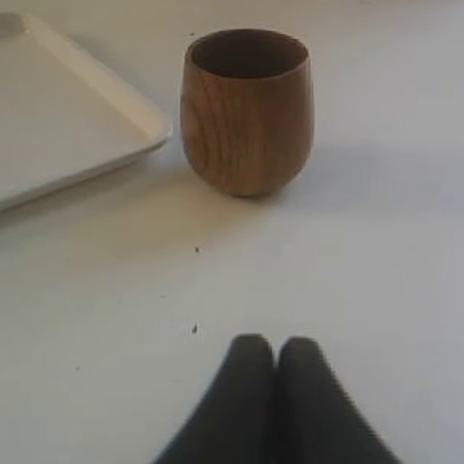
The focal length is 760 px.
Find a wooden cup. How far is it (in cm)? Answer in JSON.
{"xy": [247, 114], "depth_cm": 42.3}
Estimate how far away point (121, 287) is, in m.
0.397
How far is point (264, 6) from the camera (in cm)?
72.1
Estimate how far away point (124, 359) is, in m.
0.357
